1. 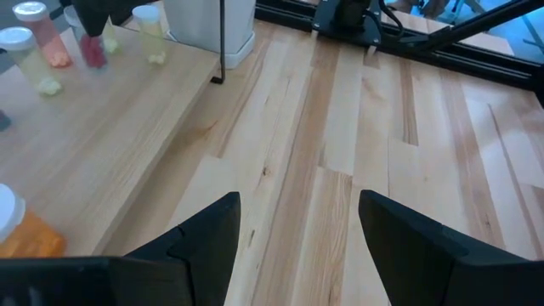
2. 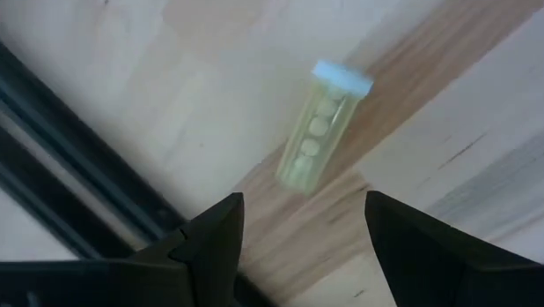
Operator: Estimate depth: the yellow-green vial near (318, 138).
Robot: 154mm
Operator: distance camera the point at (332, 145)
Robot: 153mm
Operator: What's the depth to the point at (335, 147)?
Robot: 153mm
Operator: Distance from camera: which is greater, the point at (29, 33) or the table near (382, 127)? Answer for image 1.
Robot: The table near (382, 127)
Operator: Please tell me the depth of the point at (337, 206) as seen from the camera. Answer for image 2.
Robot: 163mm
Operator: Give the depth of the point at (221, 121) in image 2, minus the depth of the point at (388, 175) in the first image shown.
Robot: -173mm
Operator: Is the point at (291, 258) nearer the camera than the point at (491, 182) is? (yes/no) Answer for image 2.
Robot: No
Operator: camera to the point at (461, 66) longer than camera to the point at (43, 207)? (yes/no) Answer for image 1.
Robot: Yes
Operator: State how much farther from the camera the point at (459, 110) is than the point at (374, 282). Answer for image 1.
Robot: 173mm
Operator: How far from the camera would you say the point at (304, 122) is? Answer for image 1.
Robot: 372mm
